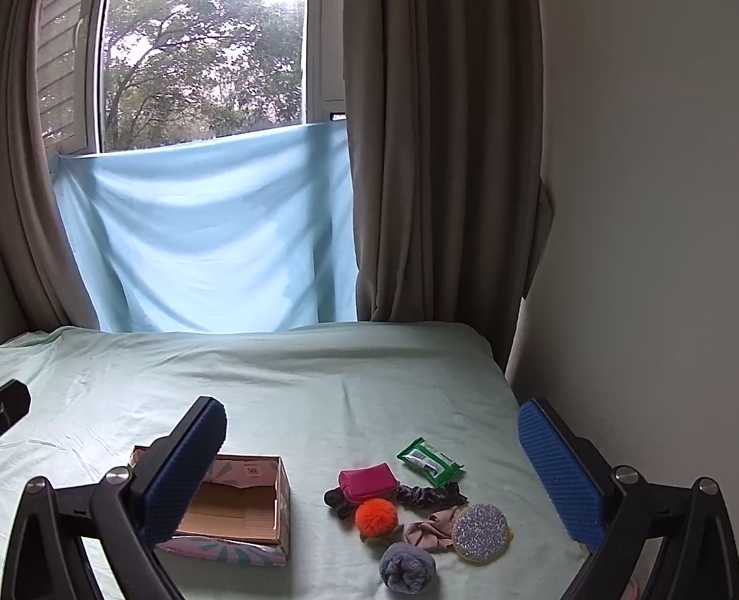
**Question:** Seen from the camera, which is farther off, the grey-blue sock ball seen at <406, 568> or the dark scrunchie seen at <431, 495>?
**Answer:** The dark scrunchie, it's more distant.

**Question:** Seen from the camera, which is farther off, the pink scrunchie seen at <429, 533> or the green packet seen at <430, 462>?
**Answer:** The green packet, it's more distant.

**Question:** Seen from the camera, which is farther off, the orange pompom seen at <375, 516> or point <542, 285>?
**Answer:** Point <542, 285>, it's more distant.

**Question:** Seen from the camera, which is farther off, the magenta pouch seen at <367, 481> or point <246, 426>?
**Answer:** Point <246, 426>, it's more distant.

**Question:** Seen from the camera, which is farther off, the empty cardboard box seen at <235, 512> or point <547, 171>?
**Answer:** Point <547, 171>, it's more distant.

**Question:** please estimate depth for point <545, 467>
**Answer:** I'd say 0.092 m.

